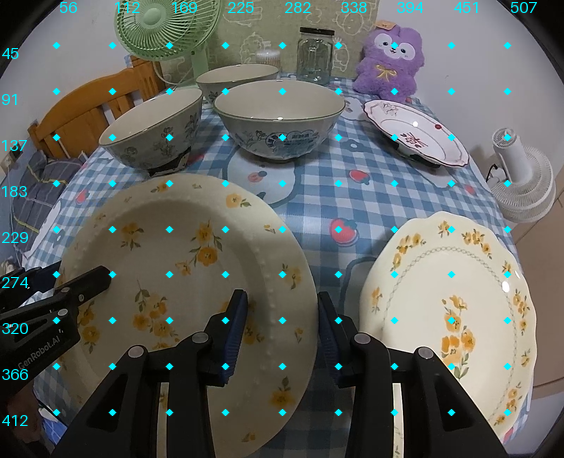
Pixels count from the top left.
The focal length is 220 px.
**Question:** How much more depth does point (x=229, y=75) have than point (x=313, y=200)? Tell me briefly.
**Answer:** Point (x=229, y=75) sits 83 mm further back.

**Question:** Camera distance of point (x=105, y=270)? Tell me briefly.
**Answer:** About 128 mm from the camera.

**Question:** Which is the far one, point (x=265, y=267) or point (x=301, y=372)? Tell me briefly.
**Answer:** Looks like point (x=265, y=267).

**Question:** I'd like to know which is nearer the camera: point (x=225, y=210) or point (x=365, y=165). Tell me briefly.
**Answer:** The closer one is point (x=225, y=210).

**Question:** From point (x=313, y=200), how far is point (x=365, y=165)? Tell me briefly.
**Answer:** About 90 mm.

